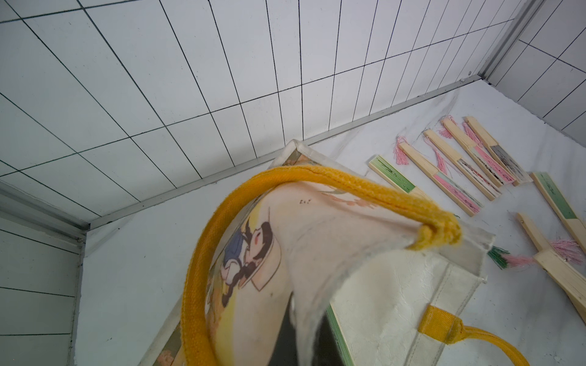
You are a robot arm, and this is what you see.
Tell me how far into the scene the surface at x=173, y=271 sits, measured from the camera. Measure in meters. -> 0.364 meters
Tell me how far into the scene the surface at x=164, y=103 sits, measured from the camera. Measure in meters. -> 0.332 meters
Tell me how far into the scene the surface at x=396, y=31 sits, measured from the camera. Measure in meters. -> 0.435 meters
